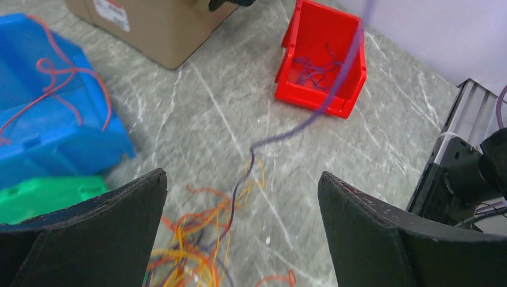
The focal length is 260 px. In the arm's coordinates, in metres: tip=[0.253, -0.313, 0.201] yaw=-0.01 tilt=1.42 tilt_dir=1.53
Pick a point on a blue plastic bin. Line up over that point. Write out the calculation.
Blue plastic bin: at (55, 149)
Where the gripper would land: (213, 237)
Offset right in the image: about -0.144 m
Offset up in the image: about 0.042 m
Image right, in the arm's axes = (cos(yaw), sin(yaw)) = (cos(-0.01), sin(-0.01)) = (1.000, -0.010)
Image up, in the arm's axes = (-sin(yaw), cos(yaw)) = (0.010, 1.000)
Move = offset right * image right + offset up * image up = -0.144 * (1.000, -0.010) + 0.042 * (0.010, 1.000) = (-0.144, 0.043) m
Goal = tip + move = (0.253, -0.313) + (-0.144, 0.043) = (0.109, -0.270) m
Length of the move = sqrt((-0.144)^2 + 0.043^2) = 0.150 m
Already lined up (within 0.02 m)? 0.150 >= 0.02, so no
